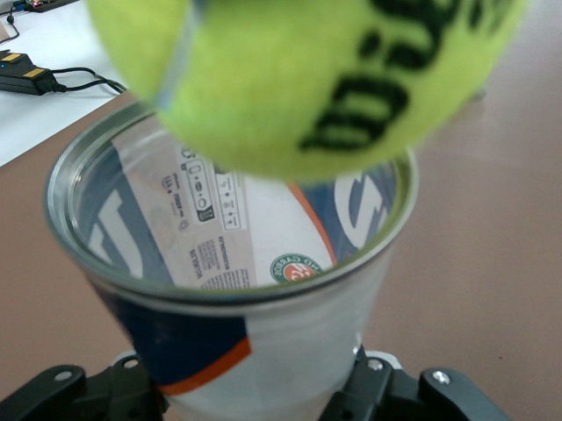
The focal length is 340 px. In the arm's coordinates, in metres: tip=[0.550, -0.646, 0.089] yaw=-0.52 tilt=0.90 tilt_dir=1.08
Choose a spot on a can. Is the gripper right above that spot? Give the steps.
Can: pixel (239, 280)
Spot straight below the gripper: (274, 401)
Error right in the picture ≈ -0.012 m
Error up in the picture ≈ 0.030 m
Picture right, in the arm's axes = (cos(yaw), sin(yaw)) = (cos(-0.52), sin(-0.52)) = (0.868, -0.497)
Picture up, in the arm's axes = (-sin(yaw), cos(yaw)) = (0.497, 0.868)
Move = error right × picture right + error up × picture up = -0.012 × (0.868, -0.497) + 0.030 × (0.497, 0.868) = (0.004, 0.032) m
New position = tip + move = (0.550, -0.646) + (0.004, 0.032) = (0.554, -0.614) m
Length of the move = √(0.004² + 0.032²) = 0.032 m
Lined up (within 0.02 m)? 0.032 ≥ 0.02, so no
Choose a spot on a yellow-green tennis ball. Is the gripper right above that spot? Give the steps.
Yellow-green tennis ball: pixel (287, 89)
Spot straight below the gripper: (274, 401)
Error right in the picture ≈ 0.017 m
Error up in the picture ≈ -0.020 m (measured parallel to the ground, though from here the point appears above the landing spot)
Picture right, in the arm's axes = (cos(yaw), sin(yaw)) = (cos(-0.52), sin(-0.52)) = (0.868, -0.497)
Picture up, in the arm's axes = (-sin(yaw), cos(yaw)) = (0.497, 0.868)
Move = error right × picture right + error up × picture up = 0.017 × (0.868, -0.497) + (-0.020) × (0.497, 0.868) = (0.005, -0.026) m
New position = tip + move = (0.550, -0.646) + (0.005, -0.026) = (0.555, -0.672) m
Length of the move = √(0.005² + (-0.026)²) = 0.026 m
Lined up (within 0.02 m)? 0.026 ≥ 0.02, so no
